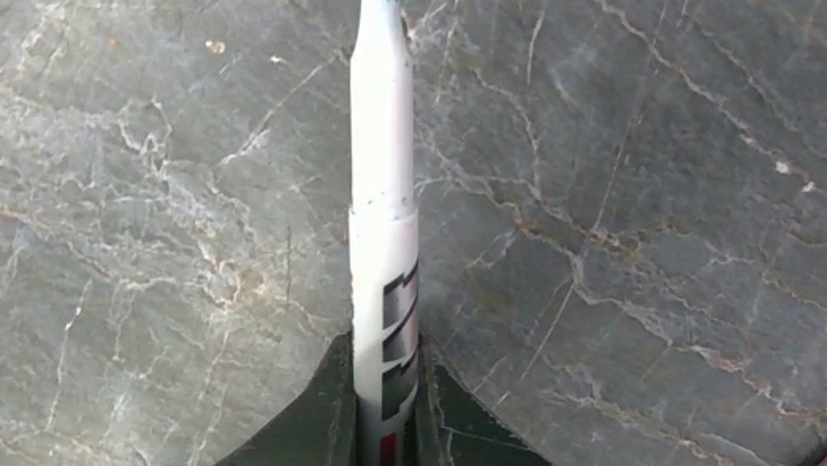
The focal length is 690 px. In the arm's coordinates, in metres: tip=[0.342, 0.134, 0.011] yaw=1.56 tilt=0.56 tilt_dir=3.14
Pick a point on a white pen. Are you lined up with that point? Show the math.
White pen: at (384, 221)
Going straight down, the gripper lands at: (390, 342)
Error right in the picture ≈ 0.001 m
Error up in the picture ≈ 0.040 m
Picture right, in the arm's axes = (cos(yaw), sin(yaw)) = (cos(1.56), sin(1.56)) = (0.011, 1.000)
Picture up, in the arm's axes = (-sin(yaw), cos(yaw)) = (-1.000, 0.011)
Move = error right × picture right + error up × picture up = 0.001 × (0.011, 1.000) + 0.040 × (-1.000, 0.011) = (-0.040, 0.001) m
New position = tip + move = (0.342, 0.134) + (-0.040, 0.001) = (0.302, 0.135) m
Distance to move = √((-0.040)² + 0.001²) = 0.040 m
Lined up (within 0.02 m)? 0.040 ≥ 0.02, so no
